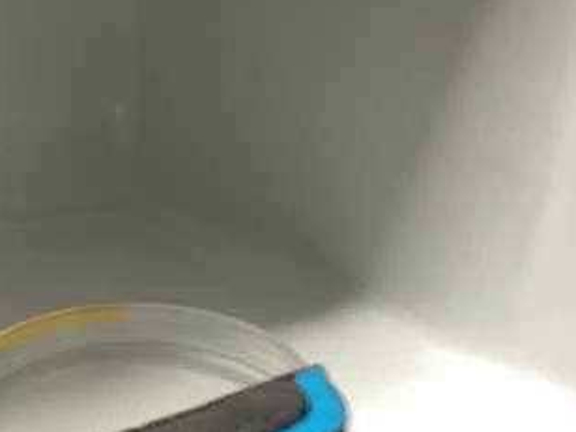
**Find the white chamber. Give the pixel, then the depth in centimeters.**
(393,124), 29.0 cm

